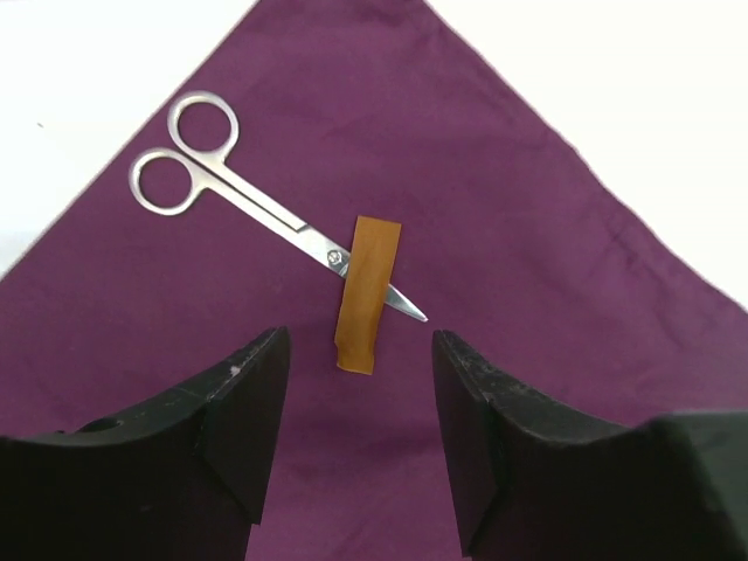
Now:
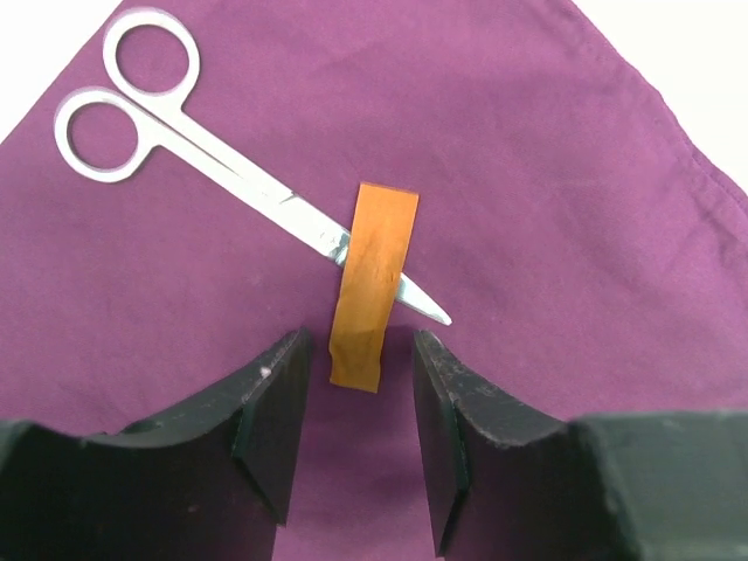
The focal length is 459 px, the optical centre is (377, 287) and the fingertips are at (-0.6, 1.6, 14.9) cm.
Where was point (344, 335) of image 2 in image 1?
[345, 330]
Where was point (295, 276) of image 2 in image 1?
[308, 285]
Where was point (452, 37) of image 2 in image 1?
[424, 111]
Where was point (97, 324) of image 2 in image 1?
[154, 323]
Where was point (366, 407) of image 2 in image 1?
[363, 386]
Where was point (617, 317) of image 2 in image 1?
[553, 315]
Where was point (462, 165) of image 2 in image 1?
[432, 202]
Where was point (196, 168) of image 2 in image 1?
[235, 205]
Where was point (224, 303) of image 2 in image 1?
[254, 306]
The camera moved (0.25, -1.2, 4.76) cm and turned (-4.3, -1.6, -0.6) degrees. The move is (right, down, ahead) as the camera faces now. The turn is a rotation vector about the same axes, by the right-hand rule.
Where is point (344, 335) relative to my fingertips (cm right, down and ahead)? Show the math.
In image 1: (345, 330)
Lens distortion: small
Without the rotation = (345, 330) rotated by (4.3, 1.6, 0.6) degrees = (358, 295)
Shift in y = 295 - 335 = -40 px
Pixels from centre = 295 - 287 = 8 px
Depth = (focal length · move down - pixels from centre · move ahead) / shift = (459 · (-1.2) - 8 · 4.76) / (-40) = (-550.8 - 38.08) / (-40) = -588.88 / (-40) = 14.7 cm
Right of the camera = (x - centre x) · depth / focal length = (344 - 377) · 14.7 / 459 = -1.1 cm
Down from the camera = (y - centre y) · depth / focal length = (335 - 287) · 14.7 / 459 = 1.5 cm
From the fingertips = (right, down, depth) - fingertips = (-1.1, 1.5, 14.7) - (-0.6, 1.6, 14.9) = (-0.5, -0.1, -0.2) cm
If I closed now, would that point be between the fingertips? yes
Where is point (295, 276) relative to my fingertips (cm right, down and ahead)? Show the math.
In image 1: (308, 285)
Lens distortion: small
Without the rotation = (308, 285) rotated by (4.3, 1.6, 0.6) degrees = (321, 250)
Shift in x = 321 - 295 = 26 px
Pixels from centre = 321 - 377 = -56 px
Depth = (focal length · move right - pixels from centre · move ahead) / shift = (459 · 0.25 - (-56) · 4.76) / 26 = (114.75 - (-266.56)) / 26 = 381.31 / 26 = 14.7 cm
Right of the camera = (x - centre x) · depth / focal length = (295 - 377) · 14.7 / 459 = -2.6 cm
Down from the camera = (y - centre y) · depth / focal length = (276 - 287) · 14.7 / 459 = -0.4 cm
From the fingertips = (right, down, depth) - fingertips = (-2.6, -0.4, 14.7) - (-0.6, 1.6, 14.9) = (-2.0, -2.0, -0.2) cm
If I closed now, would that point be between the fingertips? maybe
